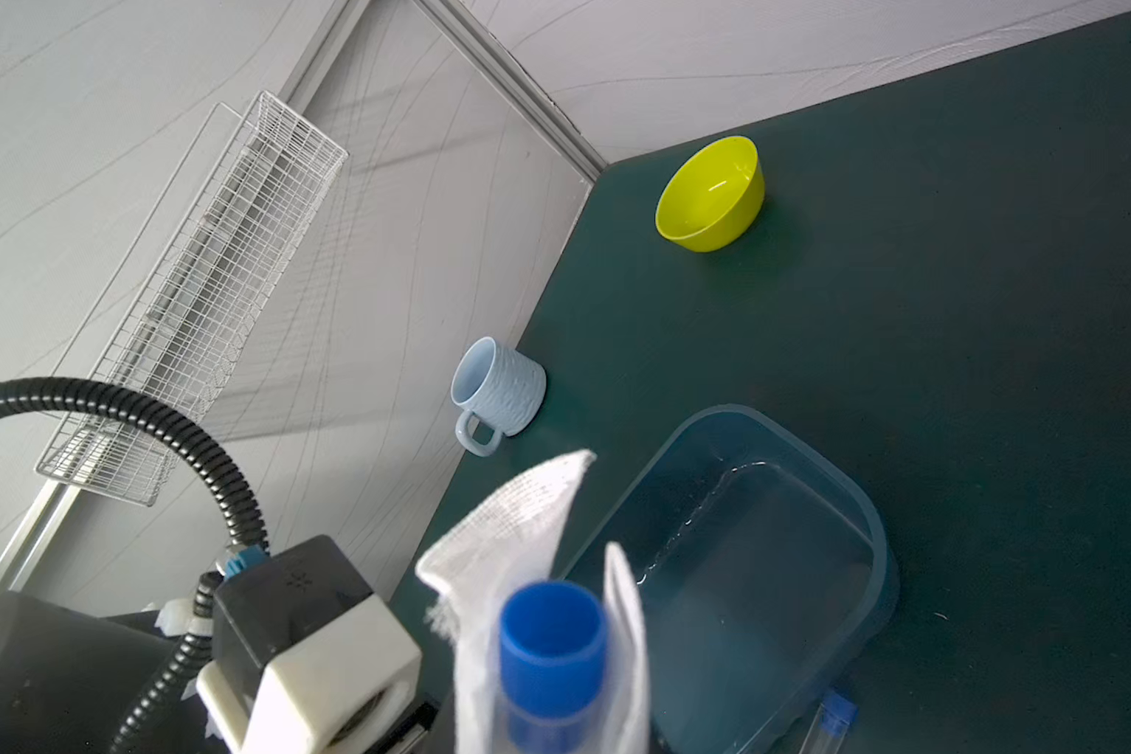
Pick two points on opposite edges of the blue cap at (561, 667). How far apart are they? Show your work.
Physical size ~ 1.6 cm
Edges: (499, 666), (604, 668)
Size in pixels = sqrt((604 - 499)**2 + (668 - 666)**2) = 105 px
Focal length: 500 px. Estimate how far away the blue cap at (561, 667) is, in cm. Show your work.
Depth = focal length * physical size / size in pixels = 500 * 1.6 / 105 = 7.6 cm
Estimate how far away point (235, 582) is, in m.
0.125
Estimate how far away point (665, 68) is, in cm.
58.0
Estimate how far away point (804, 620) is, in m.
0.315
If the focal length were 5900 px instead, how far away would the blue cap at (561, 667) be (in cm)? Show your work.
Depth = focal length * physical size / size in pixels = 5900 * 1.6 / 105 = 89.9 cm
